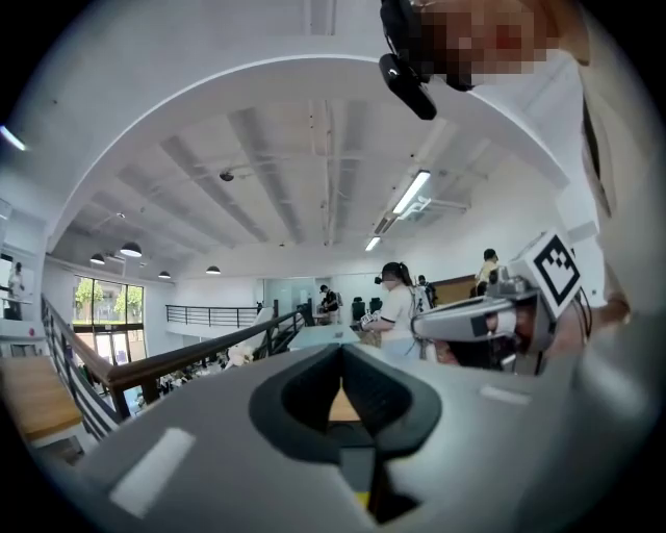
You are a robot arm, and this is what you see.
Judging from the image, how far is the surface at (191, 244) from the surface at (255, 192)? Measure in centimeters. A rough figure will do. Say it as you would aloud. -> three hundred ninety-seven centimetres
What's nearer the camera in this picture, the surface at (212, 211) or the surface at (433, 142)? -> the surface at (433, 142)
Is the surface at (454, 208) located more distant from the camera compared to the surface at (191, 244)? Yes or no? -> no
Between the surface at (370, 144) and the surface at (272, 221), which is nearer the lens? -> the surface at (370, 144)
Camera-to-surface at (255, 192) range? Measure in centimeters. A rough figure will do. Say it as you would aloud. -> three hundred twenty-six centimetres
